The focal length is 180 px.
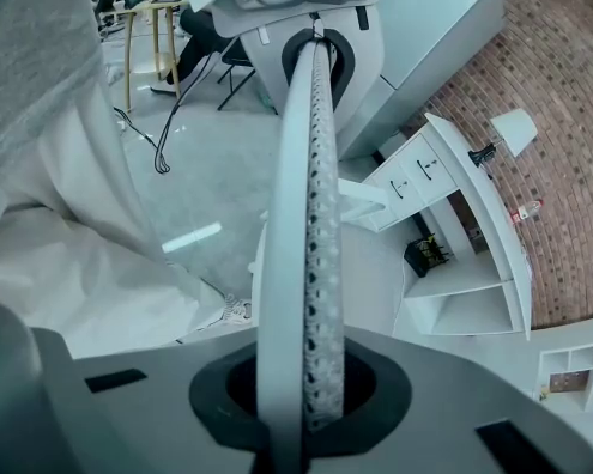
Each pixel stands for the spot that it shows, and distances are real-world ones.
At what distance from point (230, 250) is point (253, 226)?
0.168m

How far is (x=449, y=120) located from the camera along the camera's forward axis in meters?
0.899

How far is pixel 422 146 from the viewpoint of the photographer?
0.669 m

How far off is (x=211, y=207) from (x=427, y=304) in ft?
4.926

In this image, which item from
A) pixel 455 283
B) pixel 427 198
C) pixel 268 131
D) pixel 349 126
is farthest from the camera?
pixel 268 131

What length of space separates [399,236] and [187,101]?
1.901 m

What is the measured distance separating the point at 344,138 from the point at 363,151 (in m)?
0.316

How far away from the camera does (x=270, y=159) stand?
1085 mm

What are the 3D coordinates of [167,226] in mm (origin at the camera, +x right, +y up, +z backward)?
(-617, 45, -763)

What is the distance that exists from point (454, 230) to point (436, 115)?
864 millimetres

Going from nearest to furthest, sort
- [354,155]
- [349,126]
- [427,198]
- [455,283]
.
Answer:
[427,198]
[455,283]
[349,126]
[354,155]

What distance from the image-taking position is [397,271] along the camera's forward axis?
1165 millimetres

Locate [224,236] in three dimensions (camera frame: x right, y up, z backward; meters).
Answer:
(-0.349, 0.002, -0.848)

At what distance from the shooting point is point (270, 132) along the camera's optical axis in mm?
1167

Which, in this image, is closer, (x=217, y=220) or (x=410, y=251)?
(x=217, y=220)

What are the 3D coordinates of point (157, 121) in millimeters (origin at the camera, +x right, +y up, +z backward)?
(-905, 733, -881)

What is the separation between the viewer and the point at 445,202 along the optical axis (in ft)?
3.243

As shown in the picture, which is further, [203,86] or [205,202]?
[203,86]

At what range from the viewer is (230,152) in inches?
39.57

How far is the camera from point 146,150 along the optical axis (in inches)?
32.27

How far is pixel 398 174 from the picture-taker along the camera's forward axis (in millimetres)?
831

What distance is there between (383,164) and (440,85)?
2.579ft

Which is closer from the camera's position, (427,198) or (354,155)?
(427,198)
